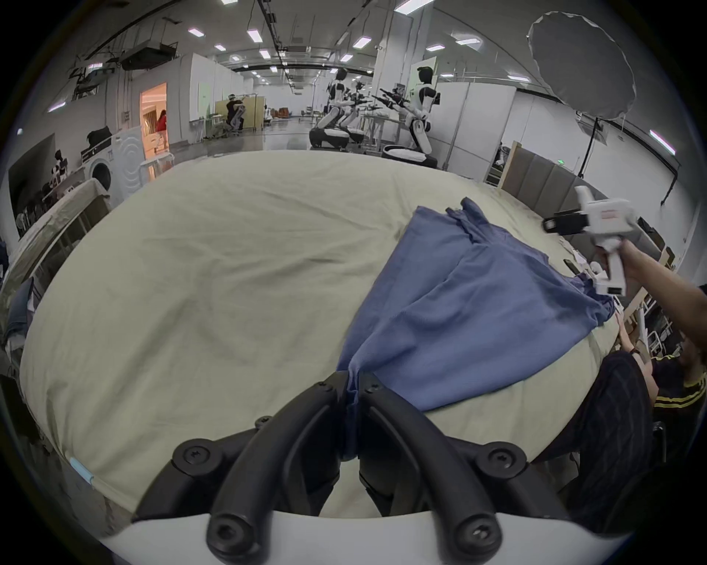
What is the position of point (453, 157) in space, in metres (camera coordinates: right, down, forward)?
(1.703, -2.152, 2.901)

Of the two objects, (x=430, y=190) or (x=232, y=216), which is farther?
(x=430, y=190)

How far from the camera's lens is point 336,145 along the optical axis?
3.200 metres

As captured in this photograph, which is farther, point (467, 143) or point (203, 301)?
point (467, 143)

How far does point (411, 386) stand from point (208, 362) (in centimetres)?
17.6

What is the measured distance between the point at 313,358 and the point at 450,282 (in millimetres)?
179

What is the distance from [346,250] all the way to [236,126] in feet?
23.996

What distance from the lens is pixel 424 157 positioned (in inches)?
89.73

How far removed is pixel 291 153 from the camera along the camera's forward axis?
763 millimetres

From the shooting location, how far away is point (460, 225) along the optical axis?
39.6 centimetres

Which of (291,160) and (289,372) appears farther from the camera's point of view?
(291,160)

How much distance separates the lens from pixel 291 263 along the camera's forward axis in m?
0.258

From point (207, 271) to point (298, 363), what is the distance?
0.569 ft

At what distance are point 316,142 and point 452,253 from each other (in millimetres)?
3881

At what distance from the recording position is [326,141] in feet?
10.305

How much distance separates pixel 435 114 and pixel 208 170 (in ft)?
14.232

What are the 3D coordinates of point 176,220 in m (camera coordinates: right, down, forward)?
(-0.352, -0.125, 0.306)

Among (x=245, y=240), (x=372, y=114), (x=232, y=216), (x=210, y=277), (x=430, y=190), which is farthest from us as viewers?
(x=372, y=114)

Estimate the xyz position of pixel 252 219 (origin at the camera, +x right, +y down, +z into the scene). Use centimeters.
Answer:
(-17.6, -11.2, 32.7)

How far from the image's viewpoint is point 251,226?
31.1 cm

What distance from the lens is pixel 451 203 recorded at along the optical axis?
0.562 metres

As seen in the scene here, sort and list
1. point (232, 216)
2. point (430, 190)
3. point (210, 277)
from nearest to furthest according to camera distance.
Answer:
1. point (210, 277)
2. point (232, 216)
3. point (430, 190)

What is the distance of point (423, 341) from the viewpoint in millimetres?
174
